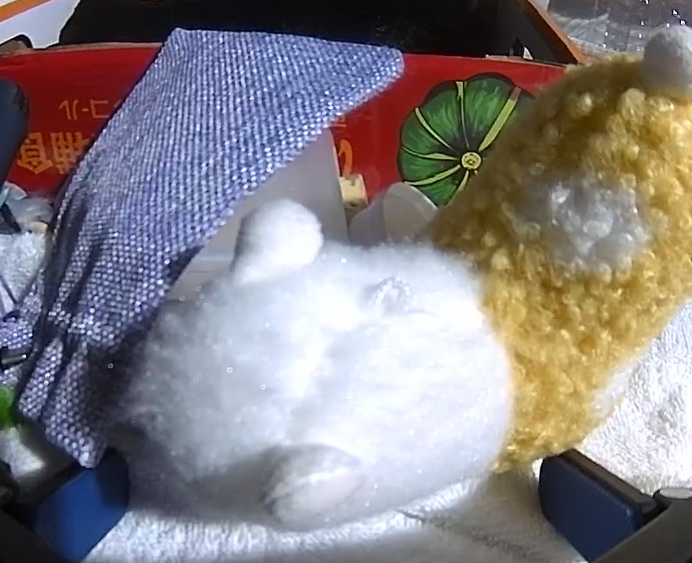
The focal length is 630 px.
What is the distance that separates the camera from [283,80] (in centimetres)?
16.9

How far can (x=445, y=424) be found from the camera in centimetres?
10.0

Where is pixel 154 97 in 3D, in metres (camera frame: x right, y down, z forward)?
(-0.060, -0.058, 0.186)

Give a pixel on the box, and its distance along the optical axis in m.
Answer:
(420,103), 0.236 m

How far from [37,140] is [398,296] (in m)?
0.21

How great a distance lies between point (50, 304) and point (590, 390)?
13.5 centimetres

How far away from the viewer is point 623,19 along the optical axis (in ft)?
1.82

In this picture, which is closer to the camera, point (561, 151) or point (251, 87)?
point (561, 151)

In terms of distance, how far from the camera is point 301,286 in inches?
3.97

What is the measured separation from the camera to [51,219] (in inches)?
8.19

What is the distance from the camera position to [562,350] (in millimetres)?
110

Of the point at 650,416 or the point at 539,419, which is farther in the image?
the point at 650,416

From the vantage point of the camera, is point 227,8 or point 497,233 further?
point 227,8

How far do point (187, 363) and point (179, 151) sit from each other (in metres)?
0.08

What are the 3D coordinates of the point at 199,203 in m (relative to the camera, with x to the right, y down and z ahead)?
(-0.033, -0.018, 0.139)

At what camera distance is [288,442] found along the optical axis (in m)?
0.09

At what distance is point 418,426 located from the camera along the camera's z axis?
0.320 feet

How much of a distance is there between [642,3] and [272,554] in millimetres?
598
